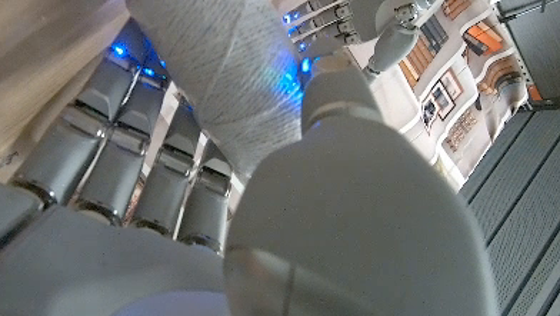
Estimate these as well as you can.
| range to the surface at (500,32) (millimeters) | 1198 |
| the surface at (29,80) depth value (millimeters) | 137 |
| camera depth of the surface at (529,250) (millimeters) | 1713 |
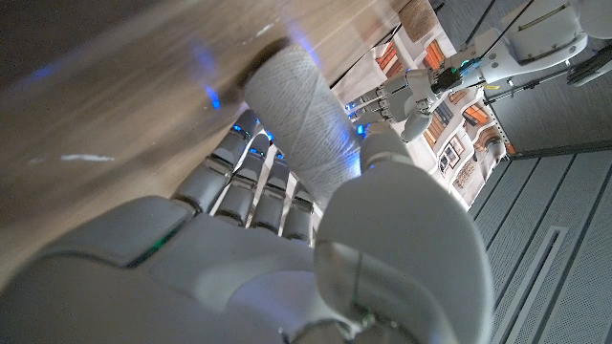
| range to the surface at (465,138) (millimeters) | 1032 |
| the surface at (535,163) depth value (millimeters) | 1797 |
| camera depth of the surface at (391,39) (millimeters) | 916 |
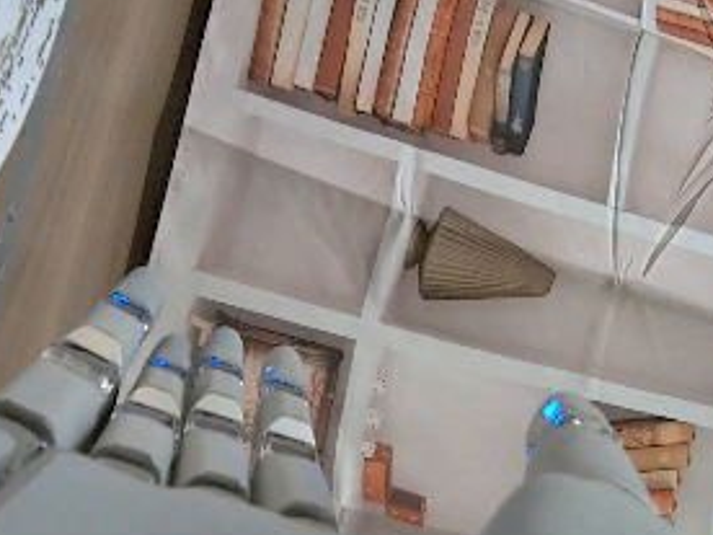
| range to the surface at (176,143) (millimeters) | 482 |
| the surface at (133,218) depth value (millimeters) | 451 |
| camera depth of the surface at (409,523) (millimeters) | 460 |
